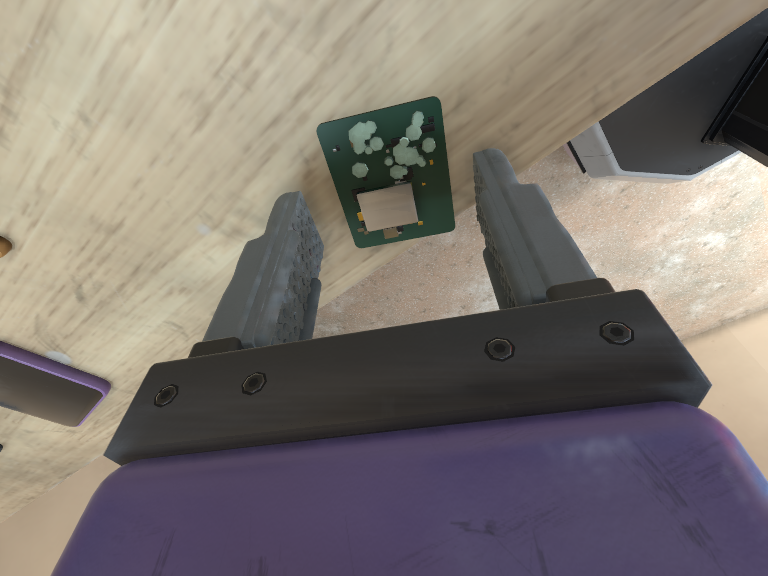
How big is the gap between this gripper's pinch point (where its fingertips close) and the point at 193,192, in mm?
87

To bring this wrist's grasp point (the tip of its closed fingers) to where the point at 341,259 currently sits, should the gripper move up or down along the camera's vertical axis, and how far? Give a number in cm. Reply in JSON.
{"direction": "down", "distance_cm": 1.9}

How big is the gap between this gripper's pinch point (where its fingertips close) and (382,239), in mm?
32

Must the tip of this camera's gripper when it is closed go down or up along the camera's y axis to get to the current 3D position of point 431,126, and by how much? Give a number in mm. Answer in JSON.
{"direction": "up", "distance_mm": 28}

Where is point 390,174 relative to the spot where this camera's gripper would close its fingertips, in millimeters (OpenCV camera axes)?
(0, -13, 6)

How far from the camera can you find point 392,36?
12.5 cm

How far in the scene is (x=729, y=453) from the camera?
0.044m

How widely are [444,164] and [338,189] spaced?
0.046 meters

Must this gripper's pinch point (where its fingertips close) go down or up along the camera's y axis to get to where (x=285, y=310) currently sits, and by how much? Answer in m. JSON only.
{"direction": "down", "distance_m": 0.040}

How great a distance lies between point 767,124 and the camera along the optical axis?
0.661 meters

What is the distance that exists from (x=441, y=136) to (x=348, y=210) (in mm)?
50

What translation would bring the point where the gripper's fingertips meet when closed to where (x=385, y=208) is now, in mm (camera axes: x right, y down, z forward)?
(-2, -1, 15)

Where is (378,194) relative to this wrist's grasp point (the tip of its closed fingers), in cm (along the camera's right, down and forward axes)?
(-0.5, -0.6, 1.0)

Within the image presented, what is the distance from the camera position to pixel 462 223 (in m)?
1.212

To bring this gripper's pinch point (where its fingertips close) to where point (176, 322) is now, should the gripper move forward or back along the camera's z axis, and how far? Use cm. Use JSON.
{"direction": "forward", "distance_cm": 7.1}

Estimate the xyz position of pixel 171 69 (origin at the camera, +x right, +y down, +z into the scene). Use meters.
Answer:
(-0.074, -0.076, 0.131)

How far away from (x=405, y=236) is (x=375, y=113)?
0.187 ft

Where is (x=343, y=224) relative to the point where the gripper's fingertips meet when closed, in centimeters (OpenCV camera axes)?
(-2.2, 0.4, 2.5)

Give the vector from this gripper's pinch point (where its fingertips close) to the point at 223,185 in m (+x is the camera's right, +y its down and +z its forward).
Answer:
(-0.072, -0.010, 0.012)

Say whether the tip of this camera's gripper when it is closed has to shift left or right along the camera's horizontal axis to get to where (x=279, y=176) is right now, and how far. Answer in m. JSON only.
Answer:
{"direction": "left", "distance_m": 0.047}
